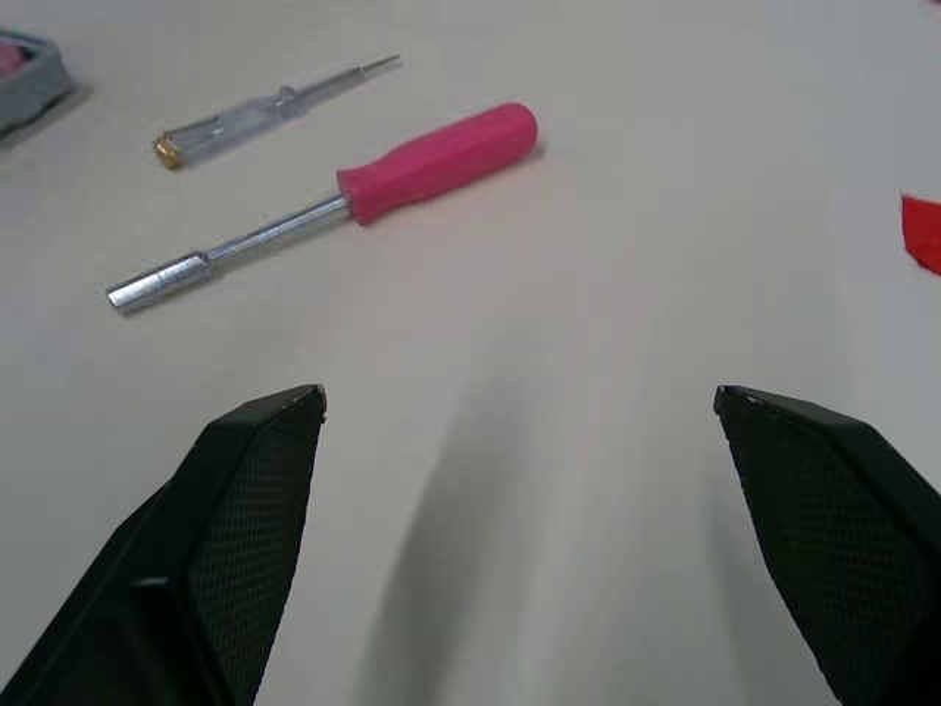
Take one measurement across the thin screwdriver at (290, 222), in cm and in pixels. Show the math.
True size: about 16.8 cm
Edges: (107, 297), (535, 123)
Size in pixels = sqrt((535 - 107)^2 + (297 - 123)^2) = 462 px
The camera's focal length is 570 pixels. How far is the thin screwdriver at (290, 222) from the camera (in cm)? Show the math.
Distance = focal length * true size / size in pixels = 570 * 16.8 / 462 = 20.7 cm
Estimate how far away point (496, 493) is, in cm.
14.2
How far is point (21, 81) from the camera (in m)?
0.259
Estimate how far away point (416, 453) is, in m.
0.150
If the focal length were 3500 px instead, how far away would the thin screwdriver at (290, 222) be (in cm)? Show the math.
Distance = focal length * true size / size in pixels = 3500 * 16.8 / 462 = 127.3 cm
